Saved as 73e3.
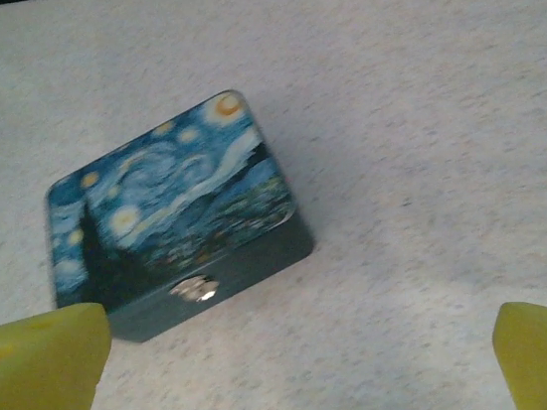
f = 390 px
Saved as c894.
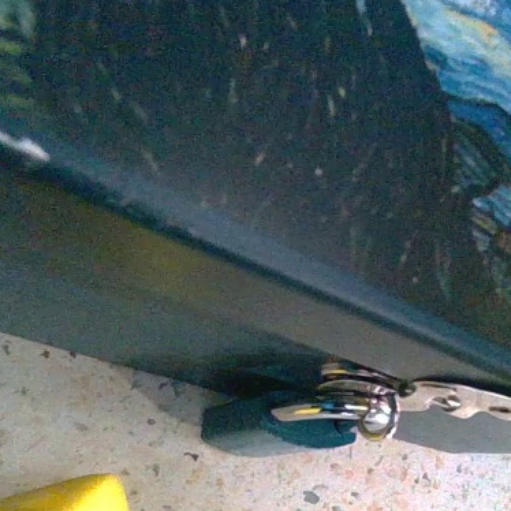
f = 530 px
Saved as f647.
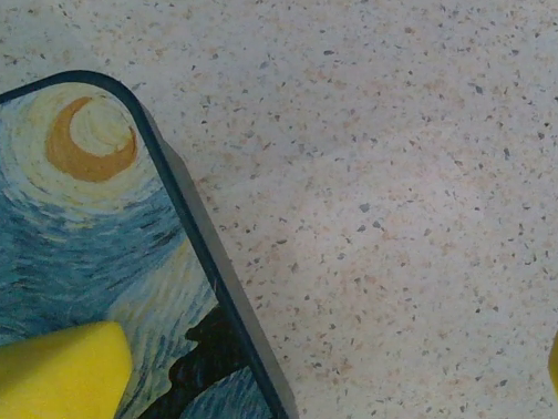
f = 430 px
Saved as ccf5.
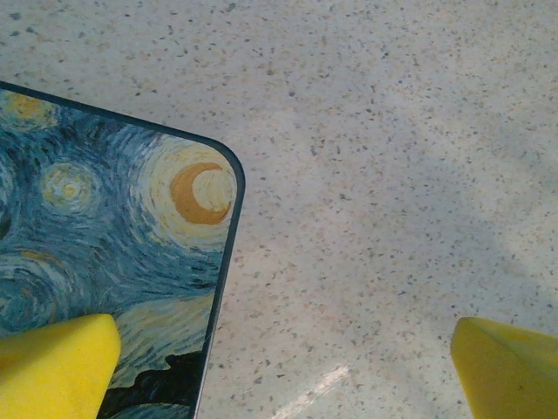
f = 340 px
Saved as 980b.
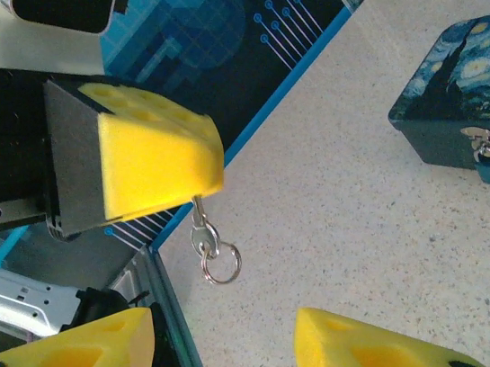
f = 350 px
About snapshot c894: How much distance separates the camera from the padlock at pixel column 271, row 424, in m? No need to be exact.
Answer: 0.10 meters
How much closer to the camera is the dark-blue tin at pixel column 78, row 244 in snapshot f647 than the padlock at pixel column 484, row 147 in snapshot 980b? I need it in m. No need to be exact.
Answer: 0.20 meters
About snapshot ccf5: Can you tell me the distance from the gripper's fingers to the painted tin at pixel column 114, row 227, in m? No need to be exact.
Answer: 0.06 meters
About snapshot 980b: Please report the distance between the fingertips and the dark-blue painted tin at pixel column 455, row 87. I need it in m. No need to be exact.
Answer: 0.33 meters
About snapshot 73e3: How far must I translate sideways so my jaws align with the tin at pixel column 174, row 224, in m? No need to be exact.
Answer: left by 0.08 meters
